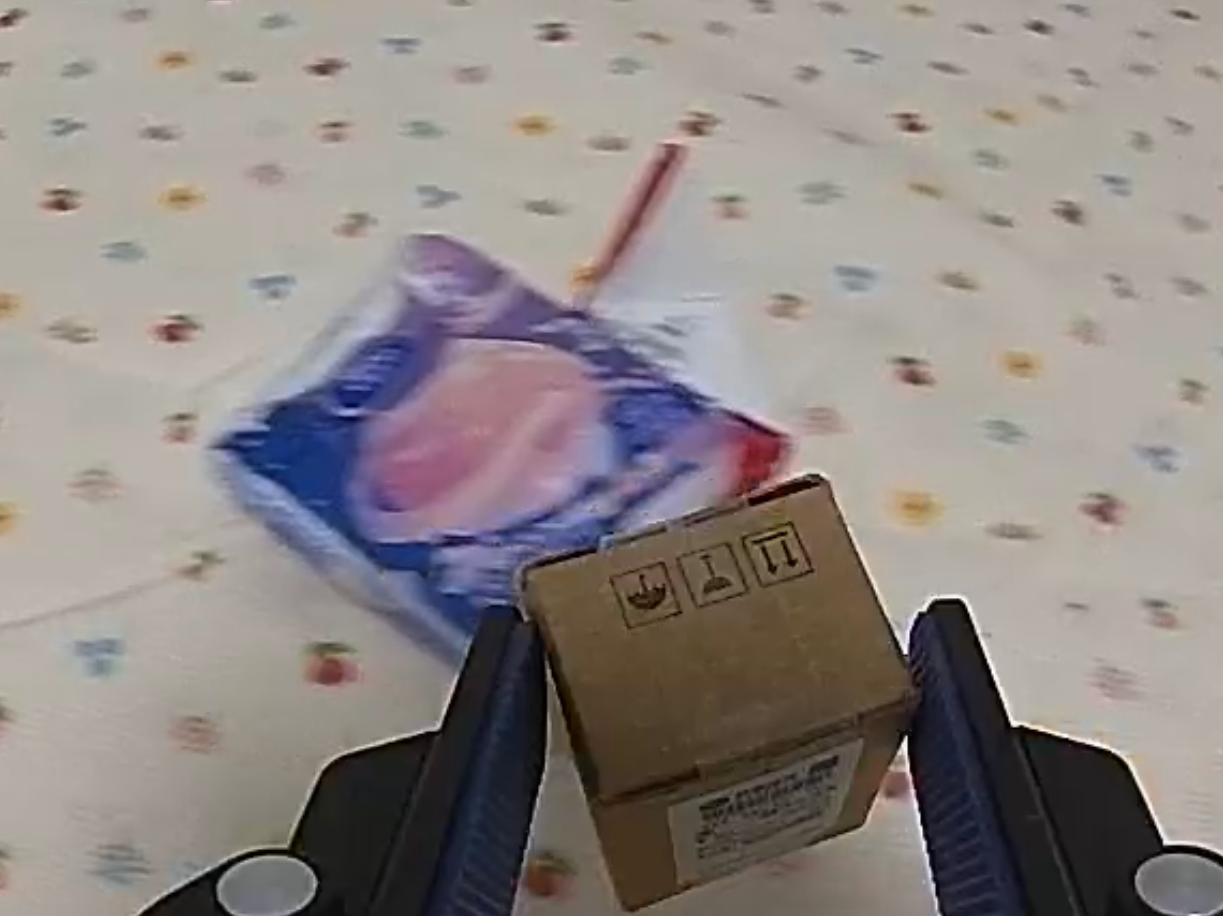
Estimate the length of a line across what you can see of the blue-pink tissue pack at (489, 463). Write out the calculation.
Actual span ≈ 5.7 cm
Opposite edges: (389, 614), (589, 315)
Span in pixels = √((589 − 389)² + (614 − 315)²) = 360 px
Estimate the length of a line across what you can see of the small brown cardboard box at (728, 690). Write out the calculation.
Actual span ≈ 3.1 cm
Opposite edges: (573, 742), (892, 636)
Span in pixels = √((892 − 573)² + (742 − 636)²) = 336 px
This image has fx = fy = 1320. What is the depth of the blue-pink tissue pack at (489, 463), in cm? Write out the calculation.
Distance = focal length × actual span / span in pixels = 1320 × 5.7 / 360 = 20.9 cm
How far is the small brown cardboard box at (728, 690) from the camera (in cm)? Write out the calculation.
Distance = focal length × actual span / span in pixels = 1320 × 3.1 / 336 = 12.2 cm
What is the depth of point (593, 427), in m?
0.20
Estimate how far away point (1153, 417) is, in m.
0.26
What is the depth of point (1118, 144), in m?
0.33
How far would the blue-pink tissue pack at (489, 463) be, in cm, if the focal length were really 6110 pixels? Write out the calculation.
Distance = focal length × actual span / span in pixels = 6110 × 5.7 / 360 = 96.7 cm
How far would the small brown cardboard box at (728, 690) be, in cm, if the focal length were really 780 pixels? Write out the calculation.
Distance = focal length × actual span / span in pixels = 780 × 3.1 / 336 = 7.2 cm
